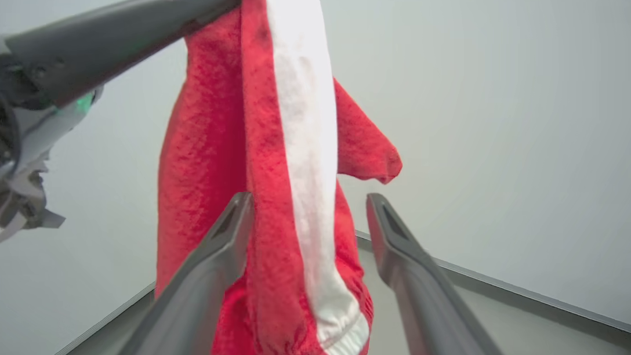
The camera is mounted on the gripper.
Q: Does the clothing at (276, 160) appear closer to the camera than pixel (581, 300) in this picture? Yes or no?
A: yes
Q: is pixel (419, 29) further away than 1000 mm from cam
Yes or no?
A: no
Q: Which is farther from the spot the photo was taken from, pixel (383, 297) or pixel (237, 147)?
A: pixel (383, 297)
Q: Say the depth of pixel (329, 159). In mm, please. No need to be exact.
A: 118 mm
